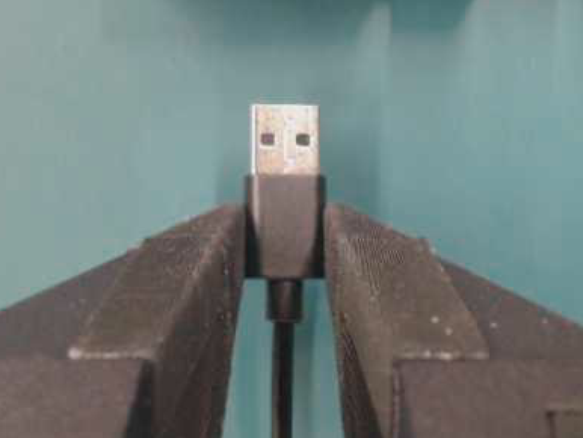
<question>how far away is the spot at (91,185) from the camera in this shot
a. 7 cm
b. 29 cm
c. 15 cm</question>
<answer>c. 15 cm</answer>
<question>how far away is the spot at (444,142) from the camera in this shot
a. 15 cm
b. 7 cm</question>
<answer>a. 15 cm</answer>
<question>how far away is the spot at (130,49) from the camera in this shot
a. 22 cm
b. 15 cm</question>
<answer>b. 15 cm</answer>
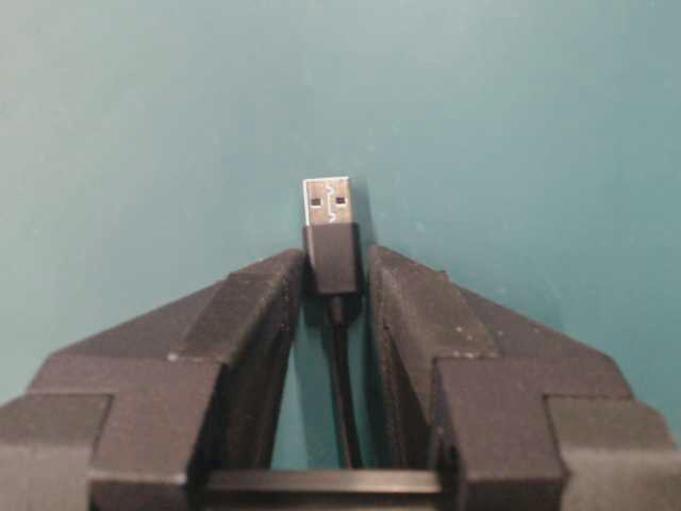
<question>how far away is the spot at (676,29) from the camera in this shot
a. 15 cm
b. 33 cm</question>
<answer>a. 15 cm</answer>
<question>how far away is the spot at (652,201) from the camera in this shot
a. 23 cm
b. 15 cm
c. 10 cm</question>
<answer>b. 15 cm</answer>
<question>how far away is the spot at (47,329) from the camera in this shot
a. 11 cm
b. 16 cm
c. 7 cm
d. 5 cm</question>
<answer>b. 16 cm</answer>
